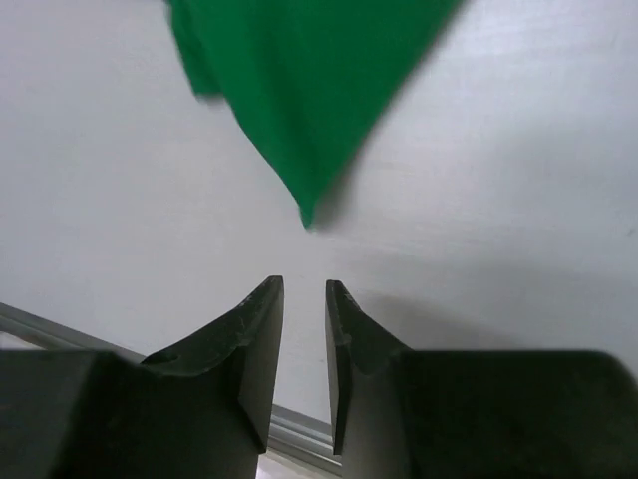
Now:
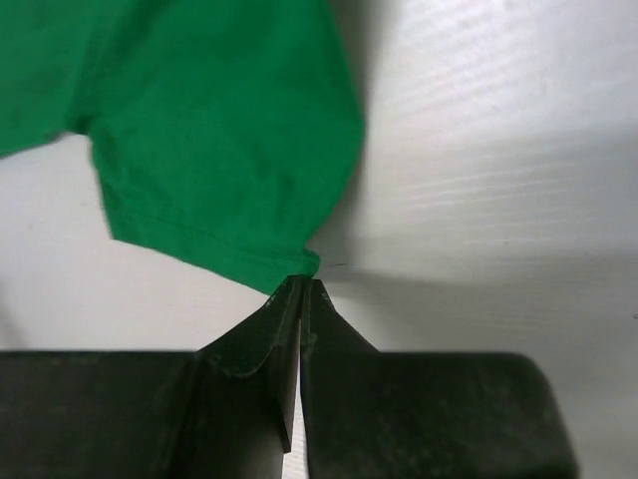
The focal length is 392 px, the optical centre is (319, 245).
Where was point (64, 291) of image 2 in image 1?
[35, 164]
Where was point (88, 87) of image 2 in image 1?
out of view
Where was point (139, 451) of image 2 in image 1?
on the gripper
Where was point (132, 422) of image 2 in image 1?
on the gripper
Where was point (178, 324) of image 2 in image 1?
[177, 211]
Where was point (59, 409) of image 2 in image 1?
on the gripper
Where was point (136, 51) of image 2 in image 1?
out of view
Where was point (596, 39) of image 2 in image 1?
out of view
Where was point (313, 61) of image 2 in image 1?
out of view
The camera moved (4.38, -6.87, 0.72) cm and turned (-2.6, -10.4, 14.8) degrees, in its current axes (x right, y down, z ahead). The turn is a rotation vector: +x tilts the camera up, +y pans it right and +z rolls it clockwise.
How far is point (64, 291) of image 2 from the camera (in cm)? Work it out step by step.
Match in image 1: (35, 164)
Lens distortion: small
Without the rotation = (35, 164) rotated by (2.6, 10.4, -14.8) degrees = (118, 215)
Parallax in y = 215 - 291 = -76 px
Pixels from centre = 215 - 245 = -30 px
Depth = (focal length × move down - pixels from centre × move ahead) / parallax = (392 × (-6.87) - (-30) × 0.72) / (-76) = (-2693.04 - (-21.6)) / (-76) = -2671.44 / (-76) = 35.2 cm
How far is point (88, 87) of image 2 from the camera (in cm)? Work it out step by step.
Match in image 1: out of view, so can't triangulate
Depth ≈ 20.5 cm
